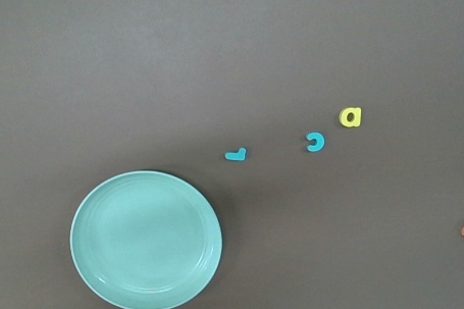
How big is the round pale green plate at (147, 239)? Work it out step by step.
Actual span ≈ 19.6 cm
Opposite edges: (94, 189), (198, 293)
Span in the image = √((198 − 94)² + (293 − 189)²) = 147 px
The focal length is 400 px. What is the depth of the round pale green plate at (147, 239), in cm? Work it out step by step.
Depth = focal length × actual span / span in the image = 400 × 19.6 / 147 = 53.3 cm
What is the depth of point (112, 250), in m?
0.54
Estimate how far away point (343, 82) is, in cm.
49.2
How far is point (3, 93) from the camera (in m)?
0.49
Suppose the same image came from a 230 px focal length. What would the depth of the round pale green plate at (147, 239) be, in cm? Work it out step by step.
Depth = focal length × actual span / span in the image = 230 × 19.6 / 147 = 30.7 cm
